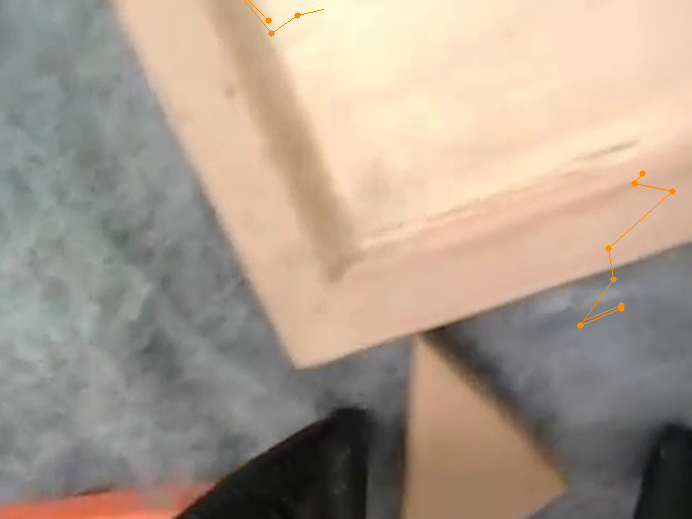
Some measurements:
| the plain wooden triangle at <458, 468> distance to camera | 4.2 inches |
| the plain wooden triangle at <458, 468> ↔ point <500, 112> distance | 2.0 inches |
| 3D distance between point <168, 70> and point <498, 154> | 1.6 inches |
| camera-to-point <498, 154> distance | 3.8 inches |
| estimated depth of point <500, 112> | 3.7 inches |
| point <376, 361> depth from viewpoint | 4.4 inches |
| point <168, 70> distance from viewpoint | 3.5 inches |
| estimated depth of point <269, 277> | 3.8 inches |
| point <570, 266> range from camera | 3.7 inches |
